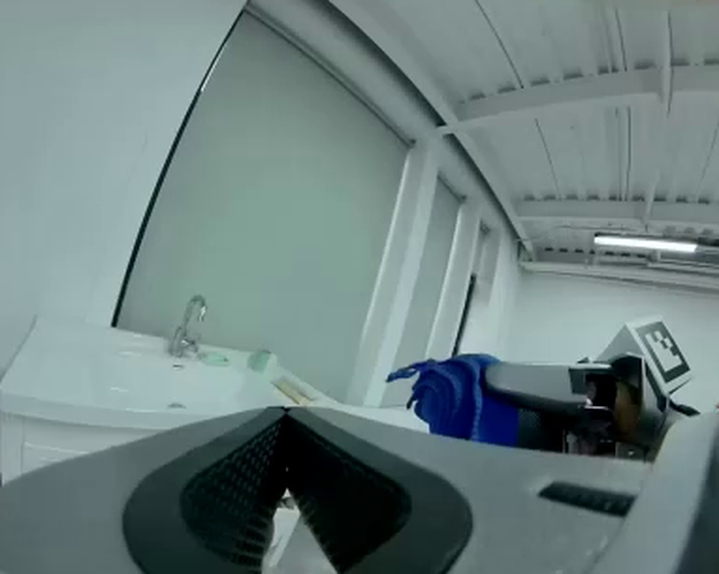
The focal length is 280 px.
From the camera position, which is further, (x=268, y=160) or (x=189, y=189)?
(x=268, y=160)

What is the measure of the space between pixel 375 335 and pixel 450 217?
5.462 feet

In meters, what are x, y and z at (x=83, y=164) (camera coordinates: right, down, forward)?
(-0.938, -0.431, 0.635)

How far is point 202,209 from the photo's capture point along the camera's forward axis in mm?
1130

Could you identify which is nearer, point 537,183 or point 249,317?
point 249,317

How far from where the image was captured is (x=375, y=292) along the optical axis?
2.17 metres

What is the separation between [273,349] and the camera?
1.53 m

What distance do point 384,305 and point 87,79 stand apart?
2133 mm

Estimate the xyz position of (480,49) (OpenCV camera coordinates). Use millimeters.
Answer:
(931, -1594, 1599)

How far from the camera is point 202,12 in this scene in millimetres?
828

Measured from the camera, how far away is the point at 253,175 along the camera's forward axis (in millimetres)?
1303

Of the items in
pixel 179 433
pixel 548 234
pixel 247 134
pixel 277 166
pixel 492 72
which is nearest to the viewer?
pixel 179 433

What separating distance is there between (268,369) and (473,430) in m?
1.17

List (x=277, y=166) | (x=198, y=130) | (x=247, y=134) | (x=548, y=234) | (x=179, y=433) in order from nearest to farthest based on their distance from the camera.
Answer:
(x=179, y=433)
(x=198, y=130)
(x=247, y=134)
(x=277, y=166)
(x=548, y=234)

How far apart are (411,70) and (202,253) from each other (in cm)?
181.1

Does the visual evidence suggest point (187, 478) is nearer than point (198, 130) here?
Yes

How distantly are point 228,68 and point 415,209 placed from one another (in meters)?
1.61

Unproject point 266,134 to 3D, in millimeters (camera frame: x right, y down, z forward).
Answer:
(-468, -819, 1326)

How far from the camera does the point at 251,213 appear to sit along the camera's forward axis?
4.344 feet

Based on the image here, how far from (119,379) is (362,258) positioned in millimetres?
1620

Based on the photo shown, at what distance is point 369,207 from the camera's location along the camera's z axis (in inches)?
79.10

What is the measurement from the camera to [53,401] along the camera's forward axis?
0.33 m

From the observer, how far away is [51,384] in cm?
44.4
